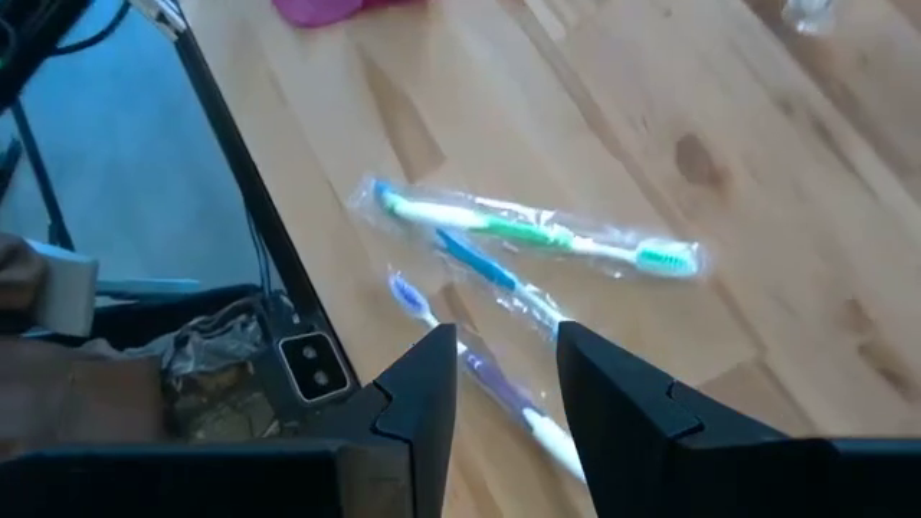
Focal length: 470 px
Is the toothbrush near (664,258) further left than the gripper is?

no

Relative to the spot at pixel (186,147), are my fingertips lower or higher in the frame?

lower

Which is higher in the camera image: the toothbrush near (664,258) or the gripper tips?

the toothbrush near (664,258)

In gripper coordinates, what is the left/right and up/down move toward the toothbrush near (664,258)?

right by 9.1 cm, down by 3.1 cm

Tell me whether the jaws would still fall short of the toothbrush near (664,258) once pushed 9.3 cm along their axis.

yes

